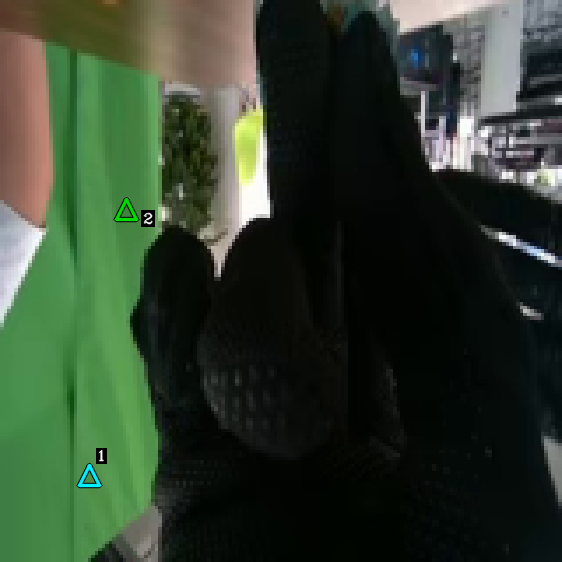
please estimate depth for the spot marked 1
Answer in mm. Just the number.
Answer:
920
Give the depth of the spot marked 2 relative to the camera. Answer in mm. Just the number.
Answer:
931
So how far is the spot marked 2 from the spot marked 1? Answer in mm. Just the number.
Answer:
505
